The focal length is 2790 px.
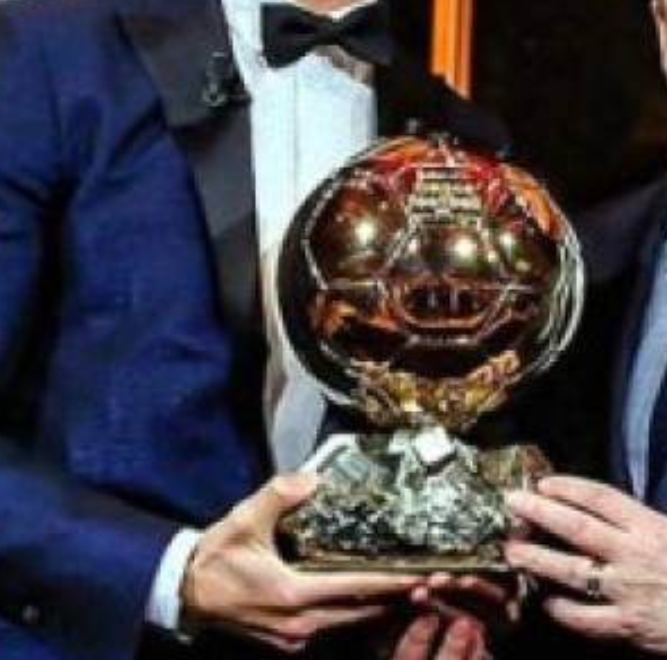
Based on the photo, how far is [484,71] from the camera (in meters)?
3.25

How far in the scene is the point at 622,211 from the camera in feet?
6.43

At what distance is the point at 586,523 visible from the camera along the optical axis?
63.7 inches

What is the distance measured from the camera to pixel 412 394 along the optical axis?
172cm

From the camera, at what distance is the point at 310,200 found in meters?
1.70

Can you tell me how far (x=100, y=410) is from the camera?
1788mm

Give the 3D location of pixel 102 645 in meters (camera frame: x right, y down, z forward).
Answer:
(-0.14, 0.19, 1.72)

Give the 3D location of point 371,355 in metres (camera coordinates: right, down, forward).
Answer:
(0.02, 0.02, 1.70)

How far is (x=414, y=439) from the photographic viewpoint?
1696 millimetres

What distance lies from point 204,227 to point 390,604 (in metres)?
0.28

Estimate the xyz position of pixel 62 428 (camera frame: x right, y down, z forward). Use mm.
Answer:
(-174, 63, 1808)

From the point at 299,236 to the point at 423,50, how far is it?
1.54 meters

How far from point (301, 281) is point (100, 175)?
176mm

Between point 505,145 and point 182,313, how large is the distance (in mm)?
315

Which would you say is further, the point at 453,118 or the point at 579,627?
the point at 453,118

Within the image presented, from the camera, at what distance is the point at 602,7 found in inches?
128

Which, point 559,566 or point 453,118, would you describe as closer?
point 559,566

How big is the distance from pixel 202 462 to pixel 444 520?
20 cm

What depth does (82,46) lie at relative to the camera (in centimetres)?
182

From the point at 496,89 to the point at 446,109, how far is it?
133 centimetres
